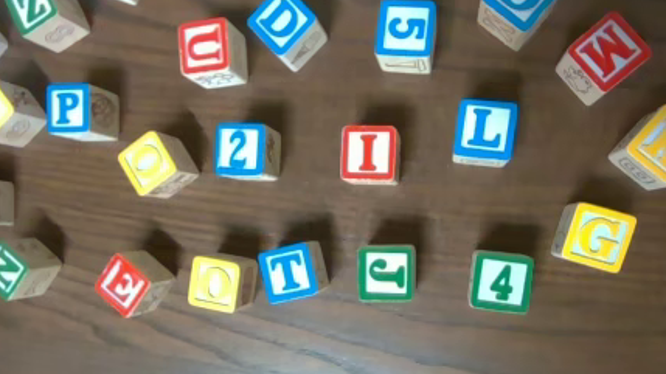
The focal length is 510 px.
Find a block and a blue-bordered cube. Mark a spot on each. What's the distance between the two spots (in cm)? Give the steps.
Block: at (606, 55), depth ≈ 25.1 cm
Blue-bordered cube: at (409, 14), depth ≈ 26.7 cm
Gap in the image plane ≈ 10.1 cm
Depth gap = 26.7 - 25.1 = 1.6 cm
Straight-line distance = sqrt(gap in the image plane^2 + depth gap^2) = sqrt(10.1^2 + 1.6^2) = 10.2 cm
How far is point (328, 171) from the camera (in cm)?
31.2
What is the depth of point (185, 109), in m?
0.33
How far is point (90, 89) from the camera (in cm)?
30.6
